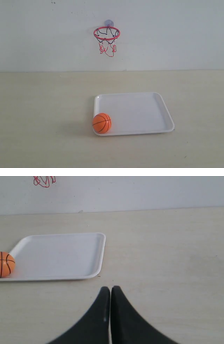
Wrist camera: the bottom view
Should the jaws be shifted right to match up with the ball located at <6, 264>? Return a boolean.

False

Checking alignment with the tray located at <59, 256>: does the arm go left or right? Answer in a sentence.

With the gripper as reference, the tray located at <59, 256> sits to the left.

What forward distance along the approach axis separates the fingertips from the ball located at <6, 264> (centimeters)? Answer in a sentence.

Depth-wise, along the approach, the ball located at <6, 264> lies in front of the fingers by 25.7 cm.

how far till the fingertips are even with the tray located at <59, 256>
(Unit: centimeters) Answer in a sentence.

In the pointing direction, the distance still to close between the jaws and the tray located at <59, 256> is 32.7 cm.

